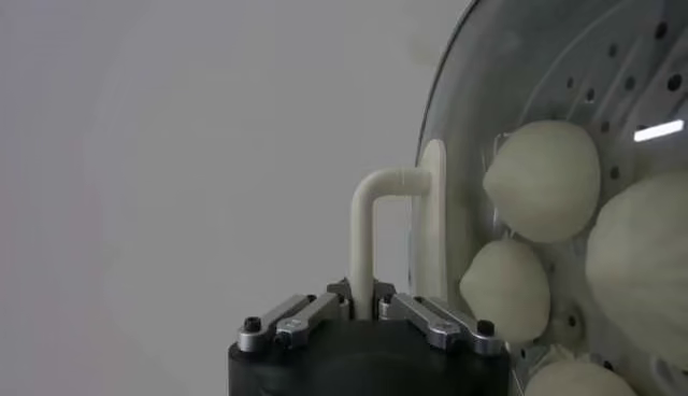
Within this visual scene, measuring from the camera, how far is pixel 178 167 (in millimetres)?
514

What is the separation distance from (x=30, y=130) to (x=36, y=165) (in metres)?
0.05

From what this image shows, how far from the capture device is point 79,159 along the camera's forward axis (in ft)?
1.67

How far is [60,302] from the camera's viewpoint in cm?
48.5

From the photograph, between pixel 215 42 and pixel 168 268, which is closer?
pixel 168 268

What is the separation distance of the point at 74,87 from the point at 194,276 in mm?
338

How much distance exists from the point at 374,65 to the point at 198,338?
48.2 cm

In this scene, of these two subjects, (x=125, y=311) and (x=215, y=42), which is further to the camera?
(x=215, y=42)

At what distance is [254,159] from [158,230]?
17.0 centimetres

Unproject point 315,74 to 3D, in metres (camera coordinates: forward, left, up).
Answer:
(0.547, 0.047, 0.193)

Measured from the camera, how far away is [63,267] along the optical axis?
490 millimetres

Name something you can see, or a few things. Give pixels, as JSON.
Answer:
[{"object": "glass lid", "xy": [432, 230]}]

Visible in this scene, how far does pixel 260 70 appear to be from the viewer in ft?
1.77

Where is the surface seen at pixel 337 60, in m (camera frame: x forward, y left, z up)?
(0.554, 0.014, 0.217)

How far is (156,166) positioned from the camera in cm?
51.5

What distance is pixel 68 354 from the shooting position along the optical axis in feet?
1.57

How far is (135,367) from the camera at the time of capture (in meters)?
0.49
